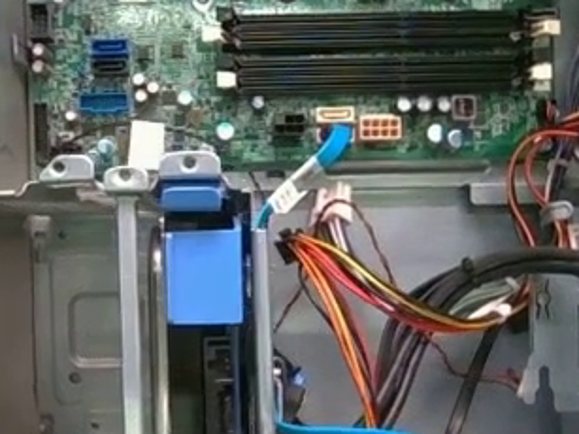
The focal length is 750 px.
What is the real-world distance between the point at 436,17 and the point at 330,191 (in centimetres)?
9.4

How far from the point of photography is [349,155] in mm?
363

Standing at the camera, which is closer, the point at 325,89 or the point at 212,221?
the point at 212,221

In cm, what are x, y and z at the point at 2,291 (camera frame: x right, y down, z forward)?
(-12.0, 3.1, 30.1)

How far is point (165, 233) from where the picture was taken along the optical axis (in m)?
0.21

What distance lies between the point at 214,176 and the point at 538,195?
0.638ft

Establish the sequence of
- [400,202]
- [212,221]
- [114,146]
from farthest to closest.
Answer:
[400,202], [114,146], [212,221]

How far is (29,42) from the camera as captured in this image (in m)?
0.34

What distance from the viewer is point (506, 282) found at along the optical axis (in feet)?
1.12

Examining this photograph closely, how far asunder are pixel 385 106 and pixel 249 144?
0.219 ft

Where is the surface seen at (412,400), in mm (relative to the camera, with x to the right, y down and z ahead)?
(60, 91, 373)

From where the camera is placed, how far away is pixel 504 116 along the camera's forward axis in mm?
369

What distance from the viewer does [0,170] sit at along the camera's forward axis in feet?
0.97

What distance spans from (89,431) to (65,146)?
140 millimetres

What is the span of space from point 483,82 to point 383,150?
0.06 m

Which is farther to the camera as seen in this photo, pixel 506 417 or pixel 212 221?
pixel 506 417

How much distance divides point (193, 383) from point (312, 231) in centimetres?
16.0

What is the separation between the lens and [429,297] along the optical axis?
325 mm

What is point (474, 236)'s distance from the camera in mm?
379

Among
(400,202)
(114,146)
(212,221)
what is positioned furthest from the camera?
(400,202)

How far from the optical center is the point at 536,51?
35.0 cm

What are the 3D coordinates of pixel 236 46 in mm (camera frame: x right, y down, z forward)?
(-25, -79, 349)
